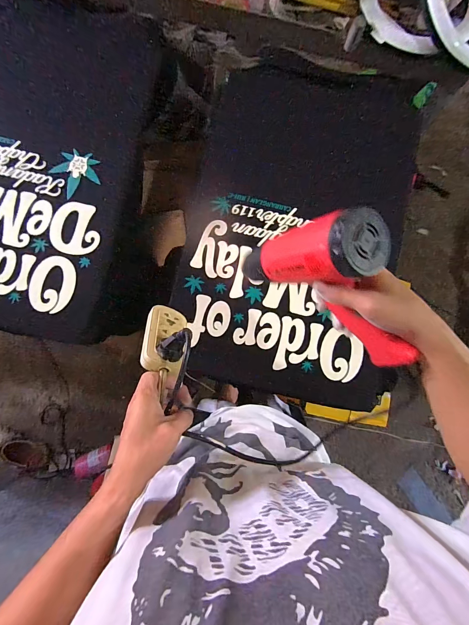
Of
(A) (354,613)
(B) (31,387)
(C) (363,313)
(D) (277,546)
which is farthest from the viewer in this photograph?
(B) (31,387)

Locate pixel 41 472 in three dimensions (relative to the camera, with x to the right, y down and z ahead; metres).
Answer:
(-0.849, 0.703, 1.294)

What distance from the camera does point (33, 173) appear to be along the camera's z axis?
57.7cm

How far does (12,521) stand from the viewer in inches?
38.54

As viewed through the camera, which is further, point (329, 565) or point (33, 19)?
point (33, 19)

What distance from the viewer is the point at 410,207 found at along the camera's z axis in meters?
1.70

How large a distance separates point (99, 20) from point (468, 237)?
5.989 feet

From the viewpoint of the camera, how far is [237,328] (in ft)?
1.81

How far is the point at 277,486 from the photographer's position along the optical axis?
0.35m

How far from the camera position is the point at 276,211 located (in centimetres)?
58.0

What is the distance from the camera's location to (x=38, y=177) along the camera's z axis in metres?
0.57

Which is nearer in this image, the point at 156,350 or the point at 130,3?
the point at 156,350

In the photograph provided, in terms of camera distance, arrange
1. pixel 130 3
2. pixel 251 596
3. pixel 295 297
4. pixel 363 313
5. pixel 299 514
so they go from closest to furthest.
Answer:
pixel 251 596, pixel 299 514, pixel 363 313, pixel 295 297, pixel 130 3

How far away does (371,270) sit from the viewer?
0.987ft

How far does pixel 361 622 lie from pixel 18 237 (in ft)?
2.28

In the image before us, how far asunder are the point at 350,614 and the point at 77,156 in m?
0.74

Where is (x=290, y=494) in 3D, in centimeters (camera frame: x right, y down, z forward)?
(6.1, 20.1, 32.5)

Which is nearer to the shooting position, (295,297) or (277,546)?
(277,546)

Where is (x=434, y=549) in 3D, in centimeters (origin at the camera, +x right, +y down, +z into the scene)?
(15.1, 17.9, 22.3)

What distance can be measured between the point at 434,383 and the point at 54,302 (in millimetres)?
610

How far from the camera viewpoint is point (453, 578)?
0.20m

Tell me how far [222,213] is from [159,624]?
0.55 m

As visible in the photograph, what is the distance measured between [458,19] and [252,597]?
0.96 meters
